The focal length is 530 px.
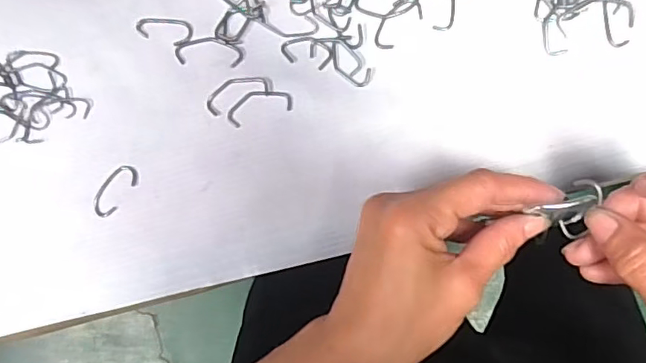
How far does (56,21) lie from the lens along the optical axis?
1.097 feet

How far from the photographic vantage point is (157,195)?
326mm

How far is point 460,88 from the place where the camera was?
1.026 feet

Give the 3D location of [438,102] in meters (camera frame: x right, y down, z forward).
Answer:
(0.069, -0.047, 0.312)

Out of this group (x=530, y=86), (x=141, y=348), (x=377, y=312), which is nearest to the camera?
(x=377, y=312)

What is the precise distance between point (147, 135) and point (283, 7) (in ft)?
0.377

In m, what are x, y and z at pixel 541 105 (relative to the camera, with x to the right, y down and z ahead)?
(0.128, -0.044, 0.307)

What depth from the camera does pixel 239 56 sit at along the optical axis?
1.063ft

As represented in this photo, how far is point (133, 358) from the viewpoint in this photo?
3.743 feet

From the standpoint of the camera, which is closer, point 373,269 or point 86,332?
point 373,269

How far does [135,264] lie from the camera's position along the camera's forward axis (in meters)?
0.324

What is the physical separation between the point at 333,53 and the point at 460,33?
0.252 ft

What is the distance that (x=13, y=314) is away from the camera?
33.1cm

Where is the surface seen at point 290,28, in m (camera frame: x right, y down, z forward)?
(-0.020, -0.094, 0.324)

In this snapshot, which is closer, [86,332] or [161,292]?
[161,292]

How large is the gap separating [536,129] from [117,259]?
0.264 metres

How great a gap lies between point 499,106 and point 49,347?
3.849ft

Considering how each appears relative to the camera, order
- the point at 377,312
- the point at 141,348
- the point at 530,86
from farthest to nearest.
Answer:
the point at 141,348, the point at 530,86, the point at 377,312

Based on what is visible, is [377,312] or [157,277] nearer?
[377,312]

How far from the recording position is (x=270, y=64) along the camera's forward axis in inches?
12.62

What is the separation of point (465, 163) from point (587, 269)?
0.296ft

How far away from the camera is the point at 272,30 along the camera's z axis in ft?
1.066

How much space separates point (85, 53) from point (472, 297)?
27.3 cm
